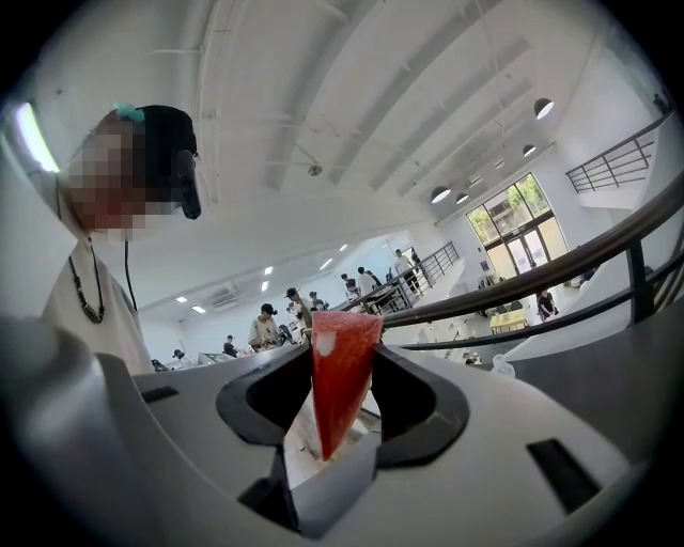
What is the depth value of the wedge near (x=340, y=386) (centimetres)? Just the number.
8.1

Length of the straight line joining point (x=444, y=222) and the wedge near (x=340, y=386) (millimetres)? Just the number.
8020

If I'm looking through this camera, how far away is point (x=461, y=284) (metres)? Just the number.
6.175

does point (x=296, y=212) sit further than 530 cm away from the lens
No.

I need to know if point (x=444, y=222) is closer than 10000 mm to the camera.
Yes.

